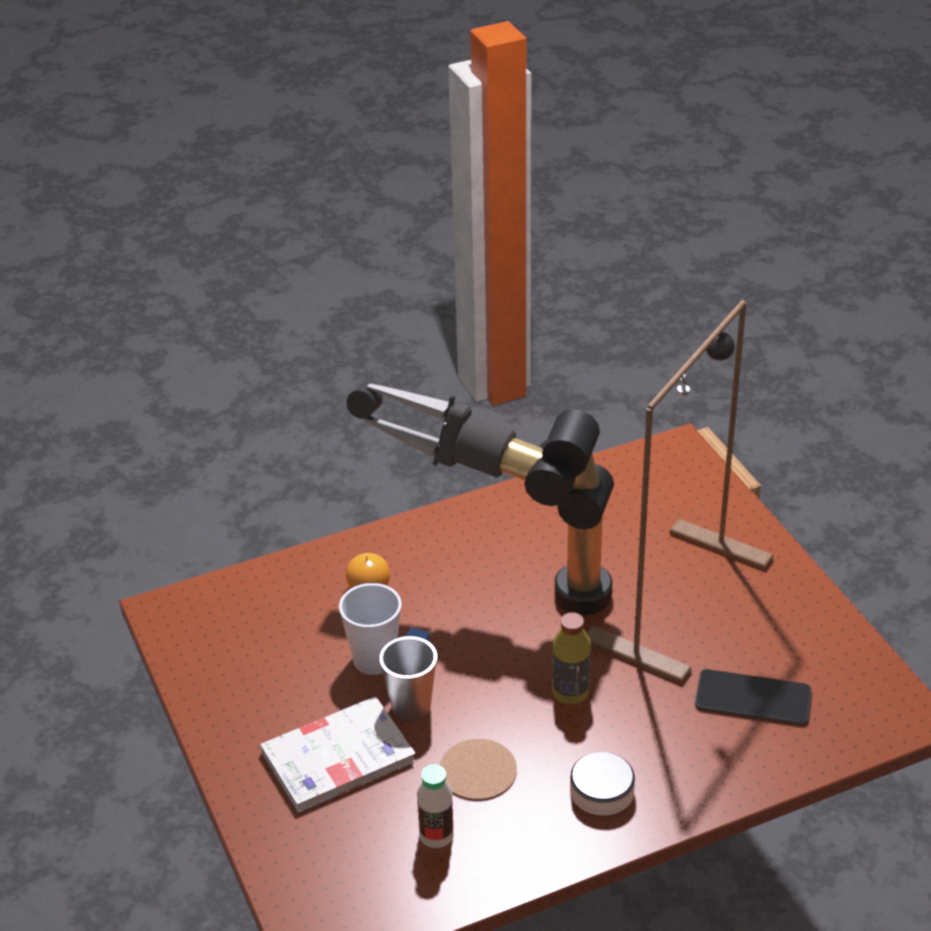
Distance from camera to the can at (601, 784): does it exceed 3 m? Answer yes or no.
no
How much distance separates the camera from the cup at (409, 677) (m)? Digits only.
2.4
Need the closer of the spot at (637, 645) and the spot at (645, 903) to the camera.
spot at (637, 645)
please estimate depth for the spot at (925, 21)
Measure in m. Digits only.
5.8
farther from camera: the bottle at (571, 661) or the spot at (877, 371)?
spot at (877, 371)
Relative to the camera, is the spot at (263, 170) nearer than the spot at (576, 792)? Answer yes or no.
no
Distance of the spot at (375, 697) from the lens (m)? Digits only.
2.5
